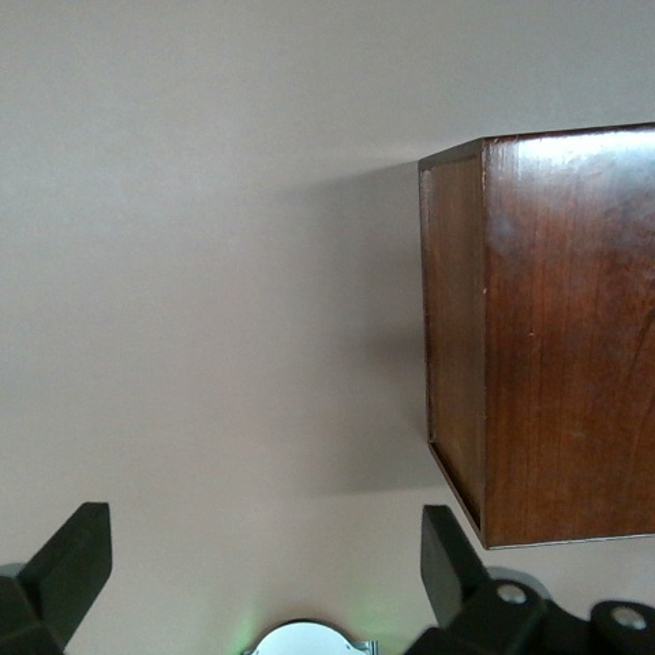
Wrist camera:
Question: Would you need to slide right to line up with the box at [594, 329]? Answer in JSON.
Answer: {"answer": true}

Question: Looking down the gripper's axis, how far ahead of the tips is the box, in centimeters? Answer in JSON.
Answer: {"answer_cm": 26.2}

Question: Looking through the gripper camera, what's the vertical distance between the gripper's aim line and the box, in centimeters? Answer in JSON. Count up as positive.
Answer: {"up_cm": 4.3}

